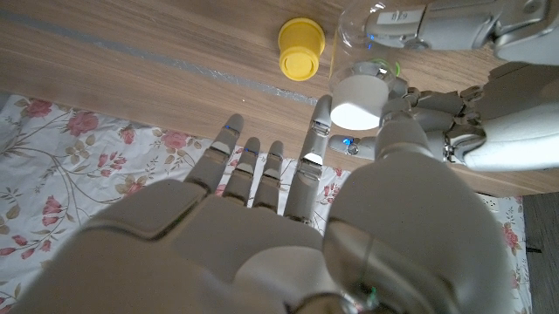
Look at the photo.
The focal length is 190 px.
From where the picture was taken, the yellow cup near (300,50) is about 7.9 in away.
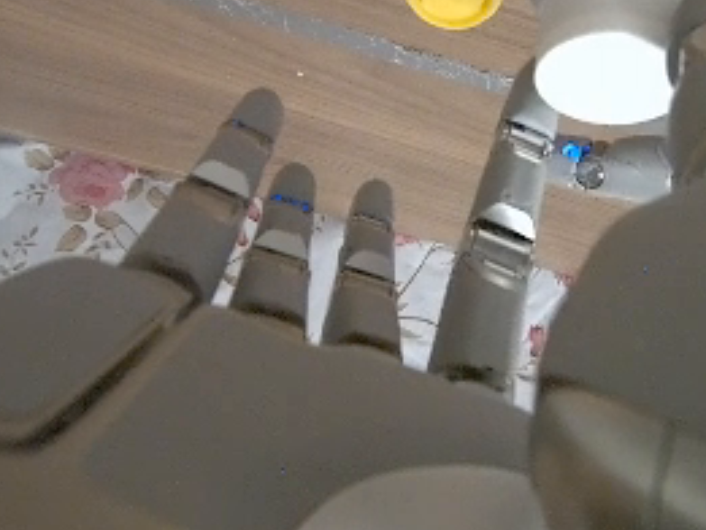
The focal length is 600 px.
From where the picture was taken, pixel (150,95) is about 17.3 in away.
